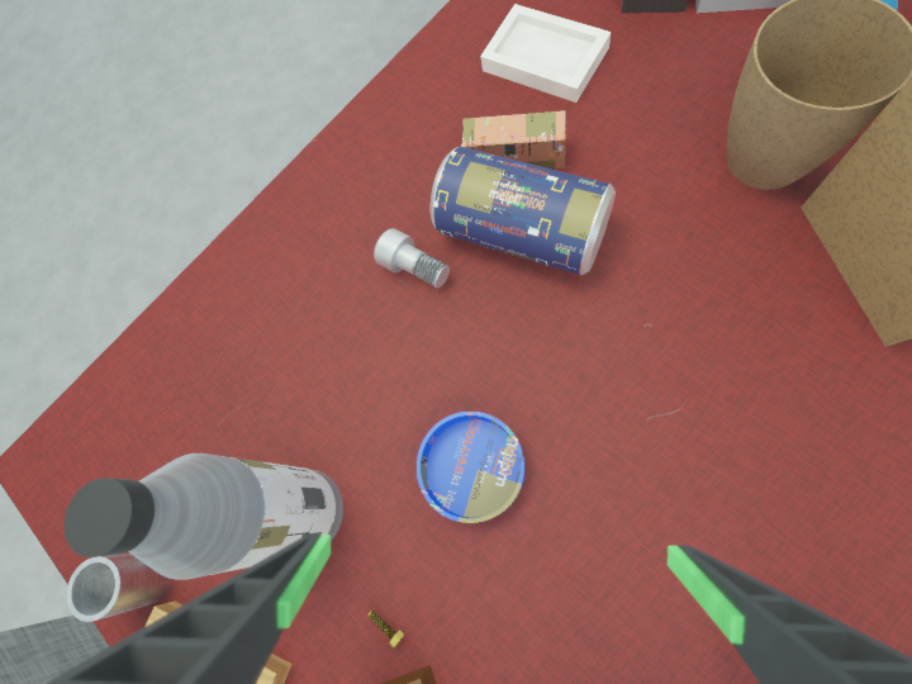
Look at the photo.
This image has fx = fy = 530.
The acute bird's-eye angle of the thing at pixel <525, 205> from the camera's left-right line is 23°.
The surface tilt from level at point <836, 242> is 90°.
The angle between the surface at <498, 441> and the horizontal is 0°.
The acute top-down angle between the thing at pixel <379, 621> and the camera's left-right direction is 39°.
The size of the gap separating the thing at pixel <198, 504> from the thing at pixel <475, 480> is 2.4 inches.
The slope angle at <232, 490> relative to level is 65°.
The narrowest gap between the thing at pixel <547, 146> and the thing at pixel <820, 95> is 4.5 inches.
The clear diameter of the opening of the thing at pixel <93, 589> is 1.2 inches.
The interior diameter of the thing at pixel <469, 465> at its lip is 2.7 inches.
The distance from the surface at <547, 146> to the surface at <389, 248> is 5.7 inches.
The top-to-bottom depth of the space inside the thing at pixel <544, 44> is 0.3 inches.
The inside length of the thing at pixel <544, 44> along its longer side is 3.0 inches.
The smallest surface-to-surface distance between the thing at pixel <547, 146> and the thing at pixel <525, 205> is 0.2 inches.
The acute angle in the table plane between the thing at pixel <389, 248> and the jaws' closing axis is 31°.
